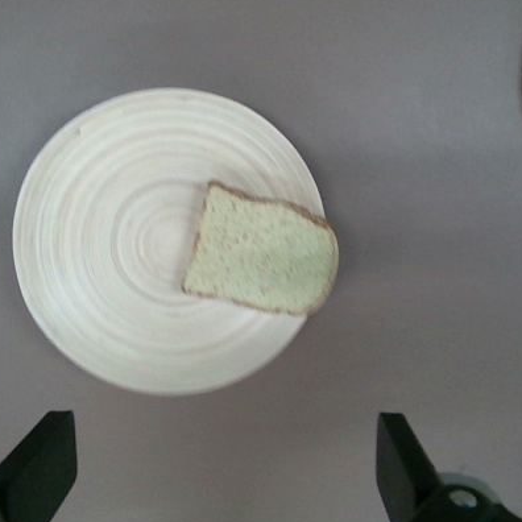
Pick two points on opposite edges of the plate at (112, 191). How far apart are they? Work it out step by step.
Physical size: about 31.3 cm
Edge pixels: (139, 391), (188, 90)
Size in the image = sqrt((188 - 139)^2 + (391 - 90)^2) = 305 px
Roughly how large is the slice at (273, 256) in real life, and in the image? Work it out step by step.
Physical size: about 14.1 cm
Edge pixels: (196, 236), (335, 272)
Size in the image = sqrt((335 - 196)^2 + (272 - 236)^2) = 144 px
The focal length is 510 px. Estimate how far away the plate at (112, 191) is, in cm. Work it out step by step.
Distance = focal length * physical size / size in the image = 510 * 31.3 / 305 = 52.3 cm
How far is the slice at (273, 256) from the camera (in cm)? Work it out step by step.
Distance = focal length * physical size / size in the image = 510 * 14.1 / 144 = 49.9 cm
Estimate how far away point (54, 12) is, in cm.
47.8
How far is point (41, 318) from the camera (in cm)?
49.9
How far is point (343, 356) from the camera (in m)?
0.587
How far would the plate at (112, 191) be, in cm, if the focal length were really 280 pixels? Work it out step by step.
Distance = focal length * physical size / size in the image = 280 * 31.3 / 305 = 28.7 cm
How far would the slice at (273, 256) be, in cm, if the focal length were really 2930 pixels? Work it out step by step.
Distance = focal length * physical size / size in the image = 2930 * 14.1 / 144 = 286.9 cm
